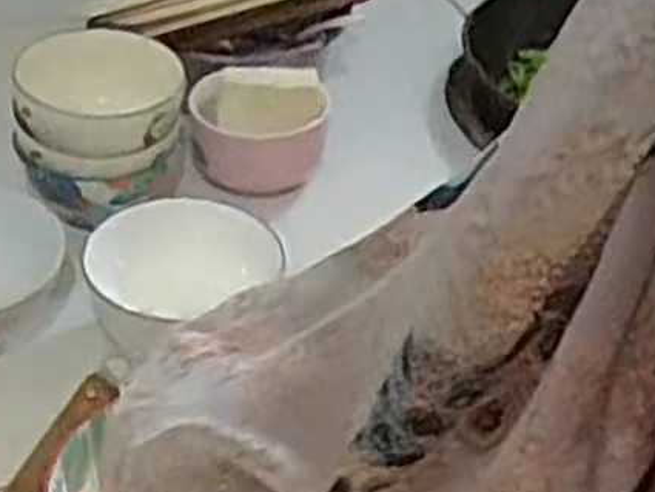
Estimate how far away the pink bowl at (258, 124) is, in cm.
93.5
